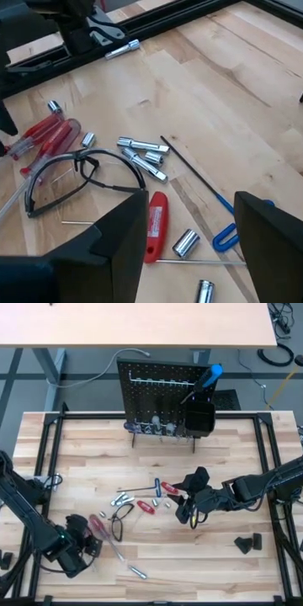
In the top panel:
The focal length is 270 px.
Could you work out how far sideways the hand must move to line up with the blue-ended hex key at pixel (221,236) in inches? Round it. Format: JSON Count right as positive. -> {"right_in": 2}
At what distance from the camera does the blue-ended hex key at pixel (221,236) appear in inches? Round it. Format: JSON -> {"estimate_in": 11}
